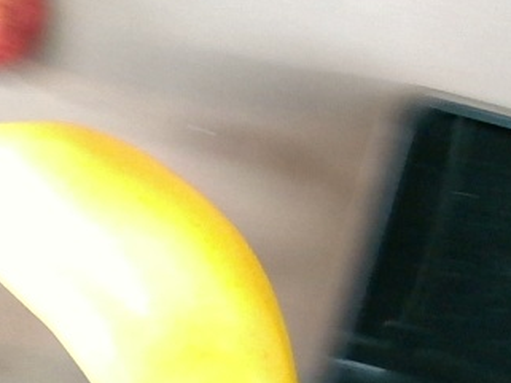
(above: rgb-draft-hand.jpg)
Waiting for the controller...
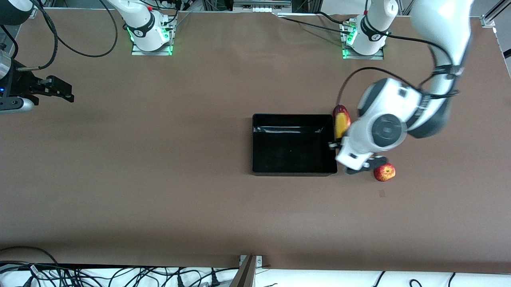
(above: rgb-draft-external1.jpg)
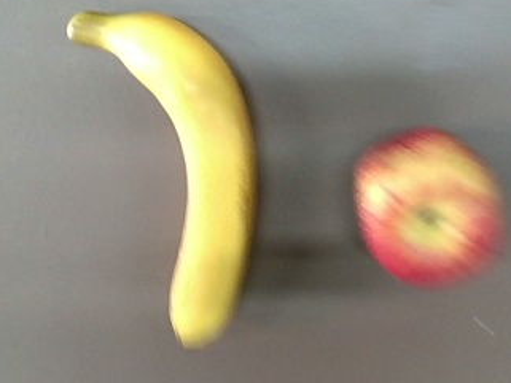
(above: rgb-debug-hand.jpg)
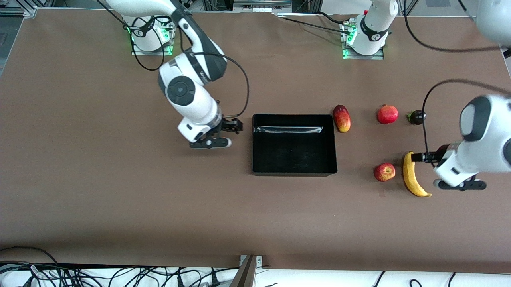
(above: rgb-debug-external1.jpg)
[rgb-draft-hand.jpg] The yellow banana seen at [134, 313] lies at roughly 10.6 cm from the camera.
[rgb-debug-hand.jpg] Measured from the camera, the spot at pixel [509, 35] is 30.7 cm away.
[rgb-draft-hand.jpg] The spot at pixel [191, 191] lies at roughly 12.1 cm from the camera.
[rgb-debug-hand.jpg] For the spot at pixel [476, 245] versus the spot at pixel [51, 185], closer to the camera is the spot at pixel [476, 245].
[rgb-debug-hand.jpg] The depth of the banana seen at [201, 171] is 31.8 cm.
